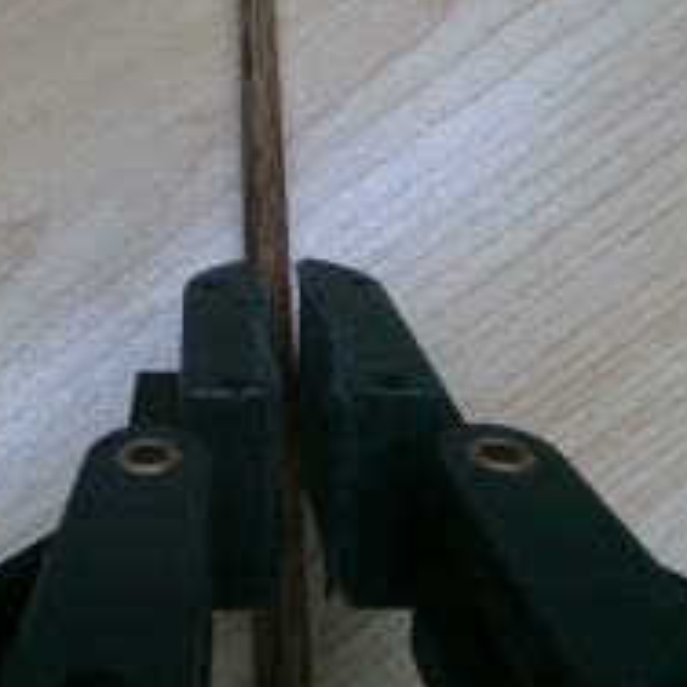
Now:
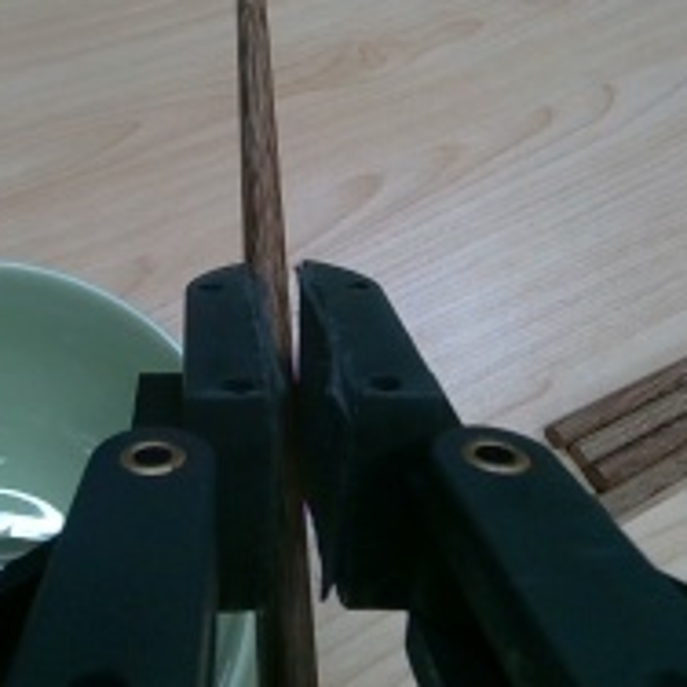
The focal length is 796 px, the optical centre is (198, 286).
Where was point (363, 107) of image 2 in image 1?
[30, 36]
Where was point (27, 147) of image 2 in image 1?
out of view
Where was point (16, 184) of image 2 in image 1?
out of view
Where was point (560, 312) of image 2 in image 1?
hidden
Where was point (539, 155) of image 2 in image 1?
[421, 102]
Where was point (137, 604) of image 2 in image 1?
on the gripper
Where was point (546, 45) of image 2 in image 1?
out of view
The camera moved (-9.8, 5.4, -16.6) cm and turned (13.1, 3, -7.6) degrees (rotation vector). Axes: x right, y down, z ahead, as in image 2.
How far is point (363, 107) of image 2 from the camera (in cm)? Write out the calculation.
Same point in image 1: (30, 36)
Lens distortion: small
Without the rotation = (30, 36) rotated by (-13.1, -3, 7.6) degrees = (17, 202)
Shift in x = 17 − 363 = -346 px
Pixels from centre = 17 − 198 = -181 px
Depth = (focal length × move right − pixels from centre × move ahead) ÷ shift = (796 × (-9.8) − (-181) × (-16.6)) ÷ (-346) = (-7800.8 − 3004.6) ÷ (-346) = -10805.4 ÷ (-346) = 31.2 cm
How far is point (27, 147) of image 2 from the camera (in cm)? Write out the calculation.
Same point in image 1: out of view, so can't triangulate
Estimated depth ≈ 29.0 cm
